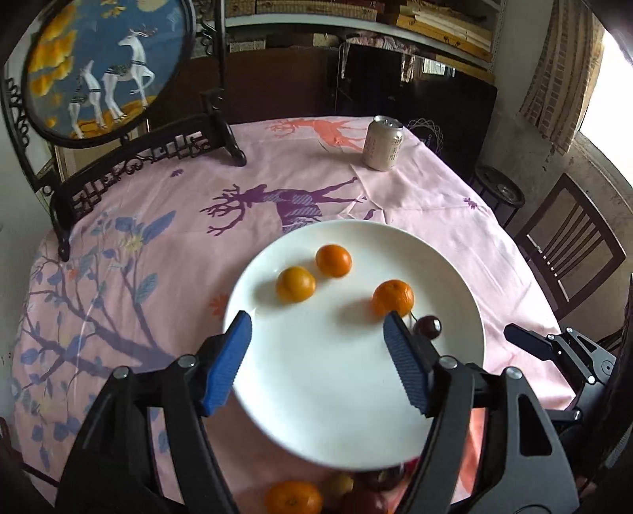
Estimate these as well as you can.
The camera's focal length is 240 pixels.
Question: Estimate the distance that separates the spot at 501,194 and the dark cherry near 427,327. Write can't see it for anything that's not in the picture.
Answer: Approximately 1.207 m.

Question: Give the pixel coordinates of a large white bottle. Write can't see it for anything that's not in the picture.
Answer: can't see it

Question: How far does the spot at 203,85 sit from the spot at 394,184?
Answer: It comes to 0.943 m.

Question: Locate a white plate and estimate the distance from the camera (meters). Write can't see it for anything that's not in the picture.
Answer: 316,395, 0.187 m

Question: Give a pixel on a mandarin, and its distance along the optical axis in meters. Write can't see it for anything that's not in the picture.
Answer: 392,298, 0.216 m

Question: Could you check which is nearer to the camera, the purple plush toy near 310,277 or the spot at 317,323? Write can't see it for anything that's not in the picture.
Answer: can't see it

